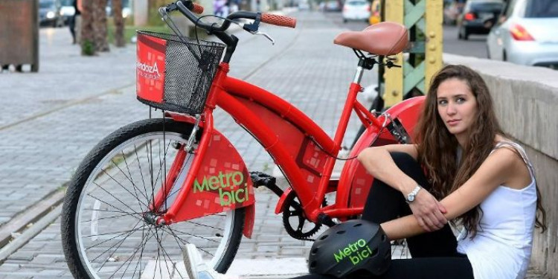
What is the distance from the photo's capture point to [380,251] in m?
3.77

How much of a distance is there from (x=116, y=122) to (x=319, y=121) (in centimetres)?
221

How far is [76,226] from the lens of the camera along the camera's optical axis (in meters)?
4.54

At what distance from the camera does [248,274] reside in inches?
210

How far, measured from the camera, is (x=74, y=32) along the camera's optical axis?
112ft

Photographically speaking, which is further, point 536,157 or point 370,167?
point 536,157

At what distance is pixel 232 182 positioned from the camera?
4797 millimetres

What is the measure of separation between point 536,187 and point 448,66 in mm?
533

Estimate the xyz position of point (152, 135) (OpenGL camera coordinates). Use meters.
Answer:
(-0.51, 0.02, -4.66)

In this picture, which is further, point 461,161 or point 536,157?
point 536,157

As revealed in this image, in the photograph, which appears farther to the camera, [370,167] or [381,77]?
[381,77]

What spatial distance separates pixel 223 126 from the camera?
1179 cm

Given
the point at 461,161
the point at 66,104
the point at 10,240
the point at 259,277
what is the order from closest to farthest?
the point at 461,161 → the point at 259,277 → the point at 10,240 → the point at 66,104

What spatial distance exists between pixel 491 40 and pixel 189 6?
12708 millimetres

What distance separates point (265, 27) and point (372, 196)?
46.1m

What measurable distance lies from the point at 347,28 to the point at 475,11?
1435 cm

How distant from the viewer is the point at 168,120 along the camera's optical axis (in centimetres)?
467

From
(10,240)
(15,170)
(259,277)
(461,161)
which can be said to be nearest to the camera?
(461,161)

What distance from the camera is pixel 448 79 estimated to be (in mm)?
4059

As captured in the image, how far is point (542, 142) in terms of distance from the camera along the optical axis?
5.43 metres

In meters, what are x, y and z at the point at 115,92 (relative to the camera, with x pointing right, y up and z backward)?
(-2.38, 0.68, -16.66)

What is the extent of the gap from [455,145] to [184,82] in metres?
1.09

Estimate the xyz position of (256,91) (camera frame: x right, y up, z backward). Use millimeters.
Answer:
(-95, 202, -4789)
